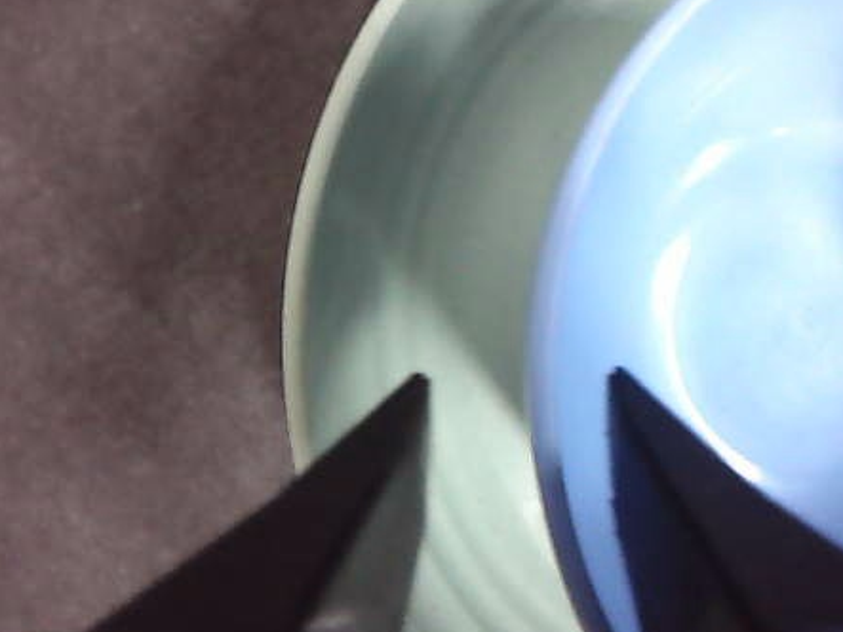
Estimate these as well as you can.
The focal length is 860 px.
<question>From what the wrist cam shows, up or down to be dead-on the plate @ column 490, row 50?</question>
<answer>up</answer>
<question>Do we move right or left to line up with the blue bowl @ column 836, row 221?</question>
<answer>right</answer>
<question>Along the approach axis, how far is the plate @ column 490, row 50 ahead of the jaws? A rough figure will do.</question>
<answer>5 cm</answer>
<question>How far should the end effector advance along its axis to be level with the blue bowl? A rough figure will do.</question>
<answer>5 cm</answer>
